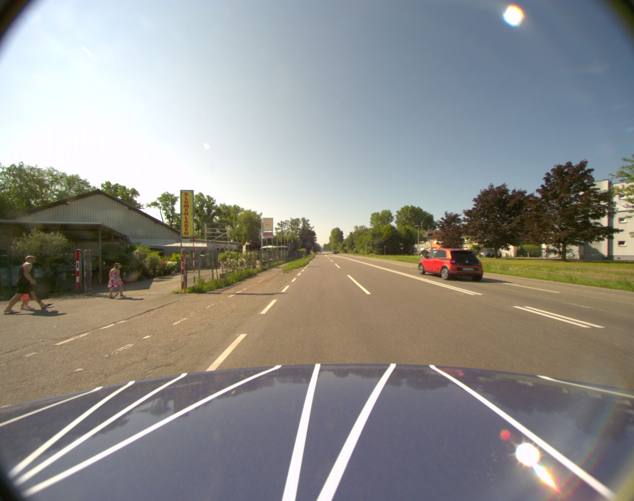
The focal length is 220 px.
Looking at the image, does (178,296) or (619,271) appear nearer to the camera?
(178,296)

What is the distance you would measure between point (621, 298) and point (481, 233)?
25535mm

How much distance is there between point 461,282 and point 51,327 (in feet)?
48.2

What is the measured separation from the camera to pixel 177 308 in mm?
7524

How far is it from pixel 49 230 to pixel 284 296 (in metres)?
14.7

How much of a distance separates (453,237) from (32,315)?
49.8 m

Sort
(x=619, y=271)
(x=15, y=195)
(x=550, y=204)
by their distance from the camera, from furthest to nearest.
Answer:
(x=15, y=195)
(x=550, y=204)
(x=619, y=271)

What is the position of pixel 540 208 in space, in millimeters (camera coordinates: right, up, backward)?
(23899, 4828, -23960)

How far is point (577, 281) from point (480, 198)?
2518cm

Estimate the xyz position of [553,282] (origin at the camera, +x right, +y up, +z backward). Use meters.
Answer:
(11.46, -1.45, -10.84)

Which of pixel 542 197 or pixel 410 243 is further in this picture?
pixel 410 243

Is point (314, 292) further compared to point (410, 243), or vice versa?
point (410, 243)

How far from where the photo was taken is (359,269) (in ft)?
59.3

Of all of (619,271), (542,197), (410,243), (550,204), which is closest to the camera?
(619,271)

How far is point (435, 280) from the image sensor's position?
37.3 ft

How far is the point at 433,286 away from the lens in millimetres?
9492

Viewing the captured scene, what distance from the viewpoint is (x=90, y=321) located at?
247 inches

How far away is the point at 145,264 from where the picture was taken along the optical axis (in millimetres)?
15263

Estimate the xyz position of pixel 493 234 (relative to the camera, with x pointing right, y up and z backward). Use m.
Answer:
(23.37, 2.51, -29.64)

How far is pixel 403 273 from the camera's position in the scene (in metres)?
14.5

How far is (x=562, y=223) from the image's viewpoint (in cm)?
2508

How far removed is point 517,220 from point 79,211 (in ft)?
158

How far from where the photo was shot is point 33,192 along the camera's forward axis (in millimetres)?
26904
